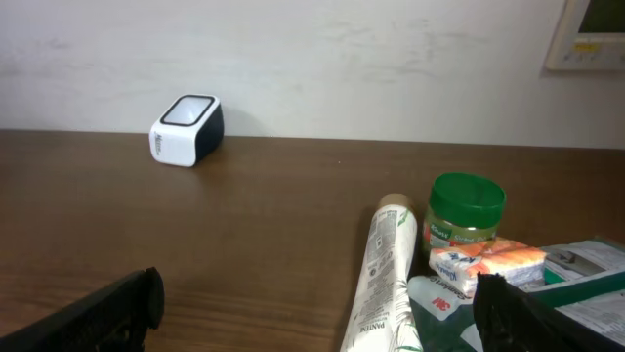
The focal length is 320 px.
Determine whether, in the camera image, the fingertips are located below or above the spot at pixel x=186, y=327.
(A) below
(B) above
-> B
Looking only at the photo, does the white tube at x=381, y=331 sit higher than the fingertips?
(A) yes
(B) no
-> B
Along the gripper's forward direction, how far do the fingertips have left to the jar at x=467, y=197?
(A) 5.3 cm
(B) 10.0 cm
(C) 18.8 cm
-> C
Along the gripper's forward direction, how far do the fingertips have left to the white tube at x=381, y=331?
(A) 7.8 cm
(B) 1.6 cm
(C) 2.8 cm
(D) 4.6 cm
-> A
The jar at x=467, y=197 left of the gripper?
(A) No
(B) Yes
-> A
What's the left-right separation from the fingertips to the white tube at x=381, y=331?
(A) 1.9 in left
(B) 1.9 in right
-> B
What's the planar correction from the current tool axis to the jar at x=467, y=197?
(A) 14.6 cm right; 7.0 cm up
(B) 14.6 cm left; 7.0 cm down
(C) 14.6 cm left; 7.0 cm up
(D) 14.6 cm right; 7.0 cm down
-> D
